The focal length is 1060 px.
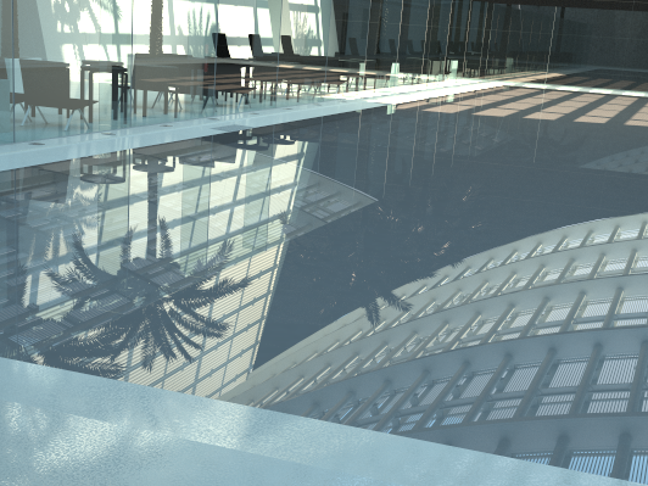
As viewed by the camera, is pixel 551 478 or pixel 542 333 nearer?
pixel 551 478

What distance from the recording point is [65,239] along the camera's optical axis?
7.74m

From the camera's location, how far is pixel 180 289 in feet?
21.5

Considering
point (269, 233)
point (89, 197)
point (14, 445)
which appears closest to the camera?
point (14, 445)

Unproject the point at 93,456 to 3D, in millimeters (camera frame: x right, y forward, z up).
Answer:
(-847, 3799, -778)

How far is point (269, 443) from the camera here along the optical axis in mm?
4123

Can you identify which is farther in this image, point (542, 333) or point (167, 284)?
point (167, 284)

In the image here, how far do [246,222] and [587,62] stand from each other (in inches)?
1270

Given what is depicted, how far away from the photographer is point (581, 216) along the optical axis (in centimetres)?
1058

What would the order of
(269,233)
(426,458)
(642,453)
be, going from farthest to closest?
(269,233) > (642,453) > (426,458)

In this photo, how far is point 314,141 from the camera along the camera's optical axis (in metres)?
15.6

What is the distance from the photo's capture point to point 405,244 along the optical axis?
8.52 m

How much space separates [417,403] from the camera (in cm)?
480

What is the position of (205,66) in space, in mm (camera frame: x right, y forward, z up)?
(-1909, 17410, 2782)

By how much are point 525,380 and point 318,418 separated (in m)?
1.27

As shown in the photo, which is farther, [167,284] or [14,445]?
[167,284]

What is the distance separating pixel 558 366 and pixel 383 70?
876 inches

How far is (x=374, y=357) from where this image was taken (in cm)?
545

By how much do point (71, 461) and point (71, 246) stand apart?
3.95 metres

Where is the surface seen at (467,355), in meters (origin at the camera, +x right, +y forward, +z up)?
(0.75, 5.63, -0.59)

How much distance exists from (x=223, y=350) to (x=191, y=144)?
9146mm

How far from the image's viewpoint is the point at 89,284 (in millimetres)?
6489

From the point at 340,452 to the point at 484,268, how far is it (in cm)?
393
